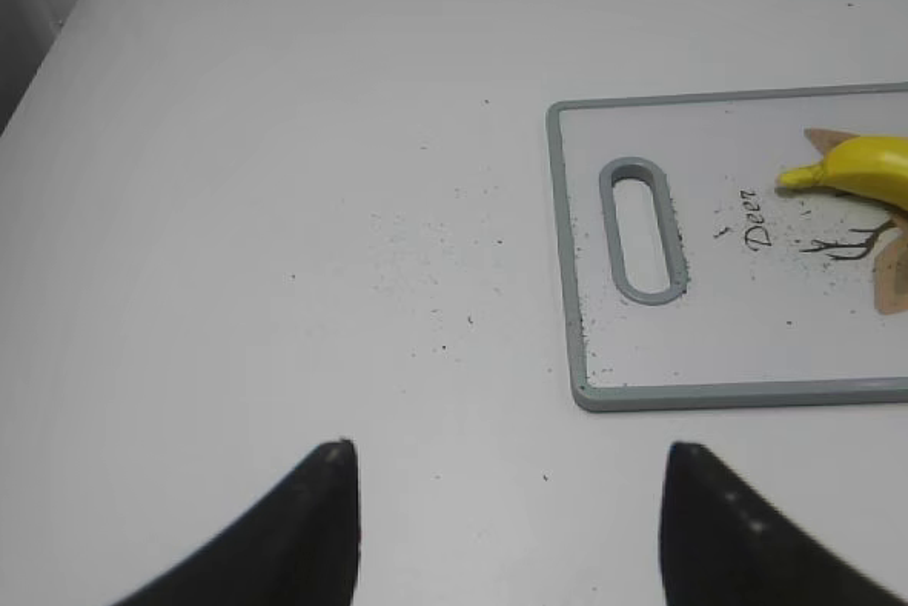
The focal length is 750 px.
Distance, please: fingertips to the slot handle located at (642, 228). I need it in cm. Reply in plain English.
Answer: I'd put it at 32.7 cm.
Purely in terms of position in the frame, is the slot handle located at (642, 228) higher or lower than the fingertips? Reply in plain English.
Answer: The slot handle located at (642, 228) is higher in the frame.
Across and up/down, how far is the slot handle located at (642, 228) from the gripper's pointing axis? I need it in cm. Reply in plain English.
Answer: You'd move 8.0 cm to the right and 4.1 cm down.
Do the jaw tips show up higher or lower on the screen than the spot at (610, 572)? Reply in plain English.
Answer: The jaw tips are higher in the picture.
